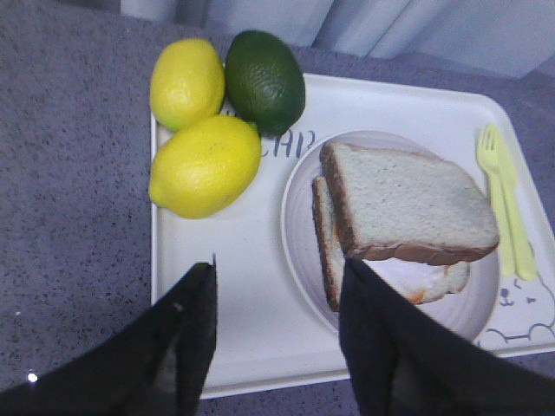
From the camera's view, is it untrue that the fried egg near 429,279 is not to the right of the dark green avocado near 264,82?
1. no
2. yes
2.
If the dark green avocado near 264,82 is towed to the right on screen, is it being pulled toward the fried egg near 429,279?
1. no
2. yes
2.
